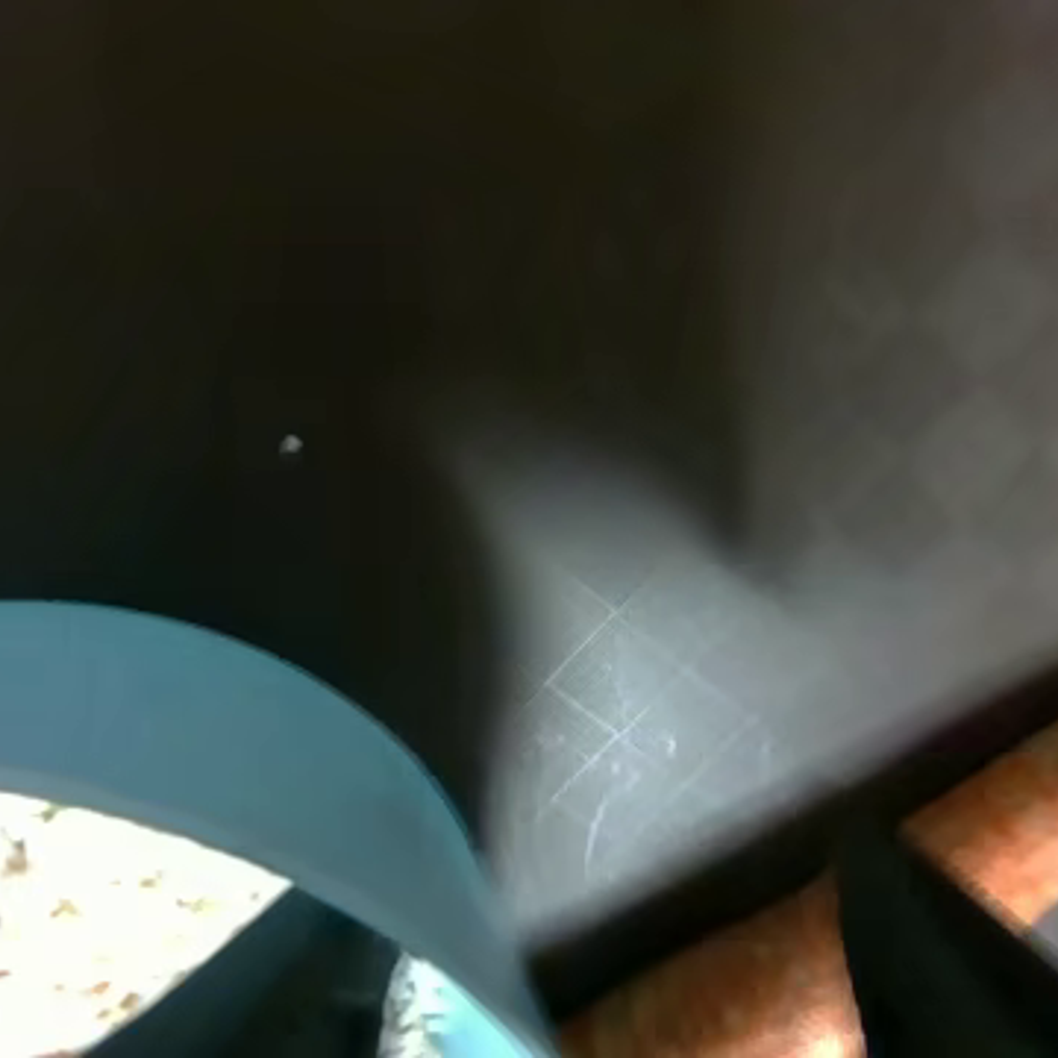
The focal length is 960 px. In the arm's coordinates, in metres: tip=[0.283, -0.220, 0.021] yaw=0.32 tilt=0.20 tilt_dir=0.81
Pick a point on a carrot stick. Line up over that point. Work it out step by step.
Carrot stick: pixel (747, 997)
Spot straight below the gripper: (569, 719)
Gap right in the image ≈ 0.021 m
Gap up in the image ≈ -0.035 m
Image right, in the arm's axes = (cos(yaw), sin(yaw)) = (cos(0.32), sin(0.32)) = (0.949, 0.315)
Image up, in the arm's axes = (-sin(yaw), cos(yaw)) = (-0.315, 0.949)
Move = gap right * image right + gap up * image up = 0.021 * (0.949, 0.315) + (-0.035) * (-0.315, 0.949) = (0.031, -0.027) m
Goal = tip + move = (0.283, -0.220) + (0.031, -0.027) = (0.314, -0.247) m
Distance to move = sqrt(0.031^2 + (-0.027)^2) = 0.041 m
Lined up to begin with (within 0.02 m)? 0.041 >= 0.02, so no
